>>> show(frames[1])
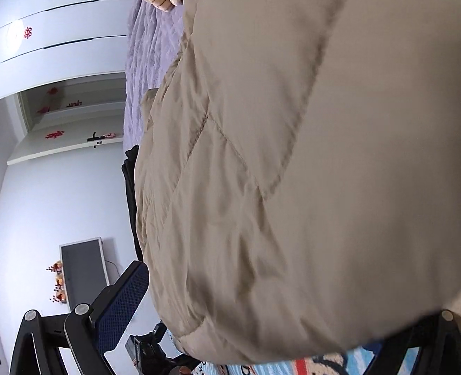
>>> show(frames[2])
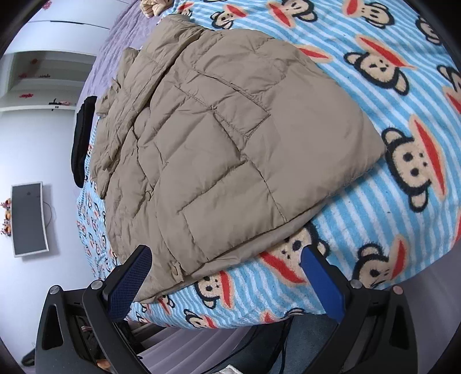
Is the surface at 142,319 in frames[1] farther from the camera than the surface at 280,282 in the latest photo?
Yep
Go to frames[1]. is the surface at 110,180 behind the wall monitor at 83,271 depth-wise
Yep
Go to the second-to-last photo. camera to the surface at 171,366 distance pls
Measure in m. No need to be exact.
About 0.3 m
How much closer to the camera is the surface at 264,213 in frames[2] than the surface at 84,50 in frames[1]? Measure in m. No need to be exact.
1.1 m
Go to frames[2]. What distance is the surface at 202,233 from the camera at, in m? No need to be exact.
About 0.2 m
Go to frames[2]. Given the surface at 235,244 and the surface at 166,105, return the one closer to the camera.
The surface at 235,244
